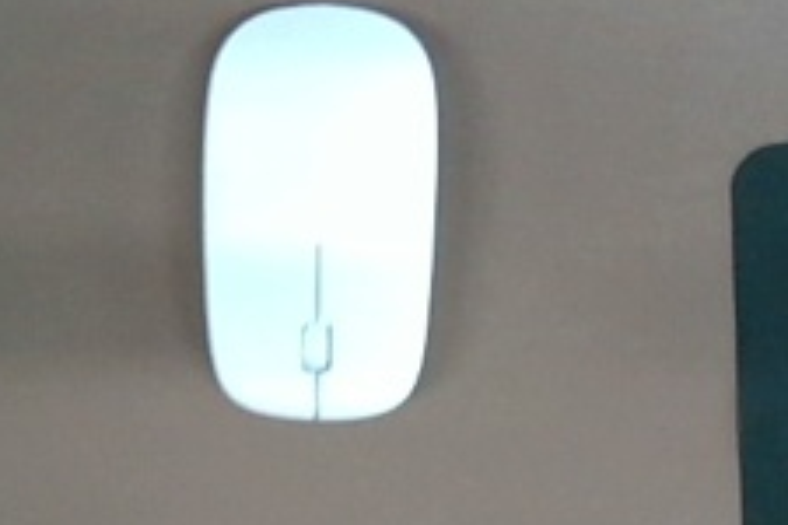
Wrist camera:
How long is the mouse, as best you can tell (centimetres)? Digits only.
11.2
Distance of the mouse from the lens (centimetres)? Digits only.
34.7
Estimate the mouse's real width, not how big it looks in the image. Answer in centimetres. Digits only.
6.0
